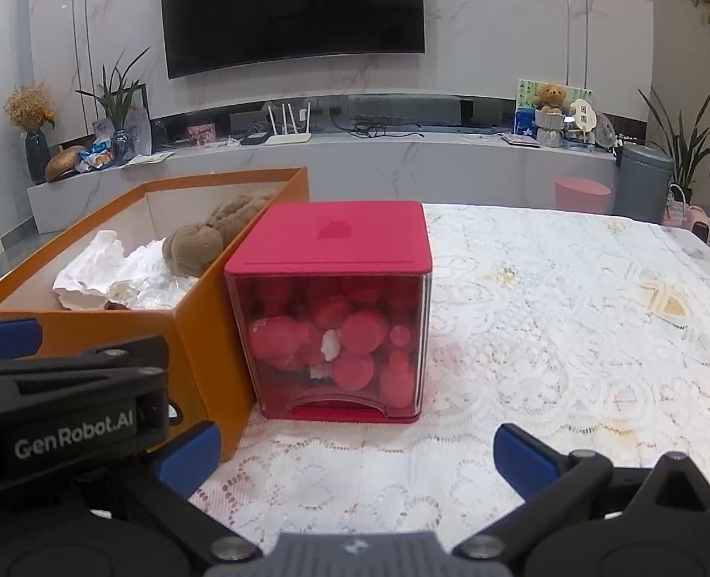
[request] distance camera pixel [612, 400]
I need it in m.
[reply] Around 0.273 meters.
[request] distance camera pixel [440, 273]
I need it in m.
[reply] Around 0.455 meters.
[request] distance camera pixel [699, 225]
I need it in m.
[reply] Around 1.184 meters.
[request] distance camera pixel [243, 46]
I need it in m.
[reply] Around 1.637 meters.
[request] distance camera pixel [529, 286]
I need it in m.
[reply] Around 0.424 meters.
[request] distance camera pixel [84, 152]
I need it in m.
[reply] Around 1.853 meters.
